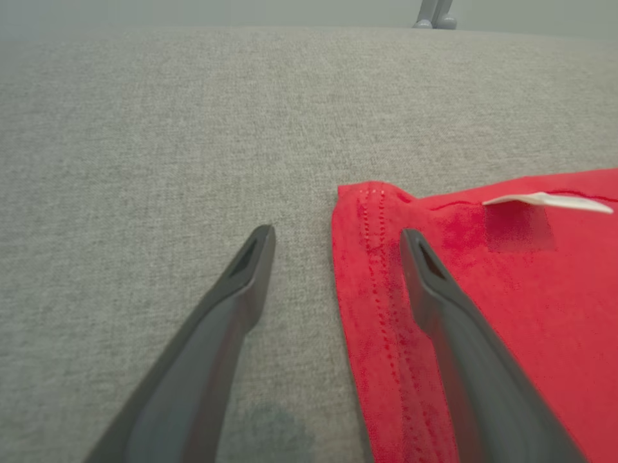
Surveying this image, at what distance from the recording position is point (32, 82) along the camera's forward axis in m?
0.16

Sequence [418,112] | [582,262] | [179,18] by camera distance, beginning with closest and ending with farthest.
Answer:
[582,262], [418,112], [179,18]

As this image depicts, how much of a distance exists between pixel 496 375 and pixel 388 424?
0.04m

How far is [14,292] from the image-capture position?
0.334ft

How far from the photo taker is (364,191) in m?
0.12

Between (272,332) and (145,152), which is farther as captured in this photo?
(145,152)

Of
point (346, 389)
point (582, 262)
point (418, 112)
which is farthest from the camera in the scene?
point (418, 112)

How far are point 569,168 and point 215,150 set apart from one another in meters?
0.16

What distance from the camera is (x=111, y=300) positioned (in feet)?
0.33

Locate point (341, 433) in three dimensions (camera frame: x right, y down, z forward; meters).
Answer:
(0.009, 0.055, 0.085)

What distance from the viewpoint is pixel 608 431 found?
3.23 inches

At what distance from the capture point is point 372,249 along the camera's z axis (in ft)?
0.36

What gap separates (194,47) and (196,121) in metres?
0.07

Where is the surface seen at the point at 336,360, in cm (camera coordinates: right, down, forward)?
(0.8, 3.8, 9.4)

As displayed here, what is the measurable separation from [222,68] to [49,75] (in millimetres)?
89

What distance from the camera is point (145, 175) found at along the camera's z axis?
0.13 m

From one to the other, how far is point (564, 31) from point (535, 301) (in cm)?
71.1

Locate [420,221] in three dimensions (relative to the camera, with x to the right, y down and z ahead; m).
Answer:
(0.041, -0.004, 0.114)

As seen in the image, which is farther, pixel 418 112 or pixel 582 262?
pixel 418 112

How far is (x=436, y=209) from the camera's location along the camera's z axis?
12.0cm

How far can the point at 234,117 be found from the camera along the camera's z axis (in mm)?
147

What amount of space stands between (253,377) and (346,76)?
155 millimetres

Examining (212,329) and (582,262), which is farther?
(582,262)
